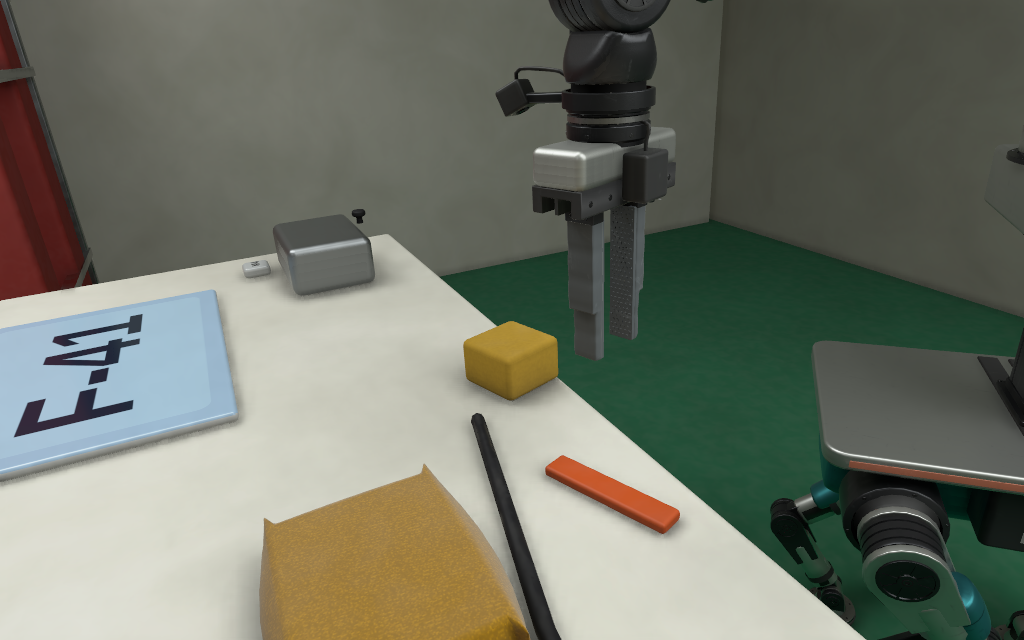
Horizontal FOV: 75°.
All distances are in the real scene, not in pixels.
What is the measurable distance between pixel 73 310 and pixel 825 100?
3.27m

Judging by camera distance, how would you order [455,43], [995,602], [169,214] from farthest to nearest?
[455,43]
[169,214]
[995,602]

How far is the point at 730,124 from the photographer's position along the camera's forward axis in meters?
3.86

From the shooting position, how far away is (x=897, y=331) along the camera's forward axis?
2600 millimetres

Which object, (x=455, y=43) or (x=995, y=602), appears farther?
(x=455, y=43)

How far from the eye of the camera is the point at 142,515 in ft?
2.15

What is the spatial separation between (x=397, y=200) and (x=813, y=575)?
2475 millimetres

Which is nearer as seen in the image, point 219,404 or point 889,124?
point 219,404

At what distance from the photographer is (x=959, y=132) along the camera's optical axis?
107.13 inches

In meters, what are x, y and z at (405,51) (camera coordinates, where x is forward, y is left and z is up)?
(3.019, 0.482, 1.215)

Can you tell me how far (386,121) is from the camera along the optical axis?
10.134ft

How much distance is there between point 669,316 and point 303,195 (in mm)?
1726

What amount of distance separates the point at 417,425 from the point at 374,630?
0.35m

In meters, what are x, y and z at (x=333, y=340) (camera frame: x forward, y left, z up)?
(1.014, 0.272, -0.031)

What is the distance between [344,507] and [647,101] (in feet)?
1.32

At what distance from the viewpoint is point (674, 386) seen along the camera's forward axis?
230.3cm

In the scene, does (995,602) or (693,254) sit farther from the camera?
(693,254)

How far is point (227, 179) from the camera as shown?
9.461 ft

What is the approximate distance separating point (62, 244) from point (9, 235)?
51.4 centimetres

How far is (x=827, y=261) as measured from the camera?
3369mm

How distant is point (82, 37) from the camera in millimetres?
2504

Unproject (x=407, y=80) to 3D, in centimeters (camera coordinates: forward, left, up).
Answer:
(306.7, 48.0, 110.1)

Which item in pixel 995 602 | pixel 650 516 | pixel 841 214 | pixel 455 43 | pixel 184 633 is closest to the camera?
pixel 184 633
